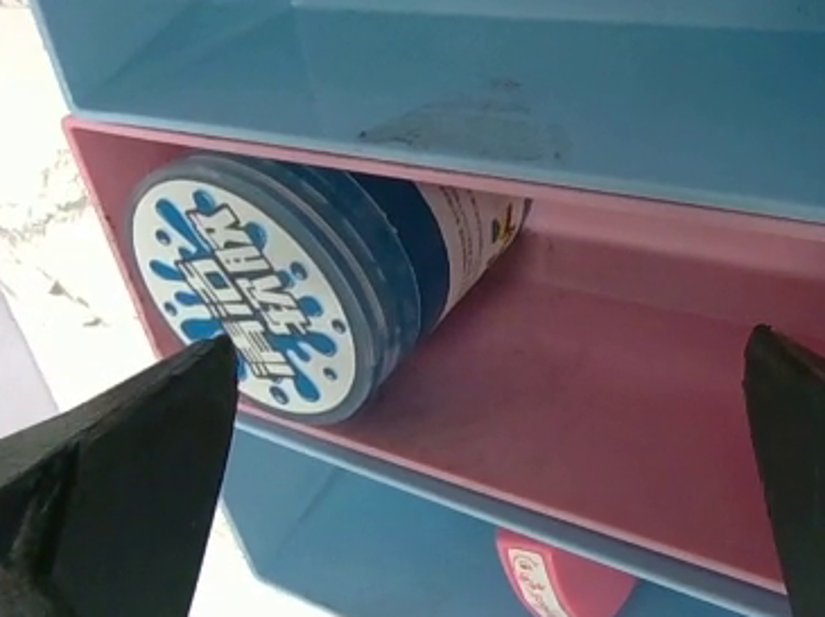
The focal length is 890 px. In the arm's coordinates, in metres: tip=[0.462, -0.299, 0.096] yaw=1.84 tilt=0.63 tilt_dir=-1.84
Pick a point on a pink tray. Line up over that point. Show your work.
Pink tray: pixel (572, 396)
Going straight down, the gripper lands at: (665, 171)
Gap right in the image ≈ -0.004 m
Gap up in the image ≈ -0.045 m
Image right, in the arm's axes = (cos(yaw), sin(yaw)) = (cos(1.84), sin(1.84)) = (-0.266, 0.964)
Image up, in the arm's axes = (-sin(yaw), cos(yaw)) = (-0.964, -0.266)
Move = gap right * image right + gap up * image up = -0.004 * (-0.266, 0.964) + (-0.045) * (-0.964, -0.266) = (0.044, 0.008) m
Goal = tip + move = (0.462, -0.299) + (0.044, 0.008) = (0.506, -0.291) m
Distance to move = sqrt(0.044^2 + 0.008^2) = 0.045 m
Lined up before moving (within 0.02 m)? 0.045 >= 0.02, so no
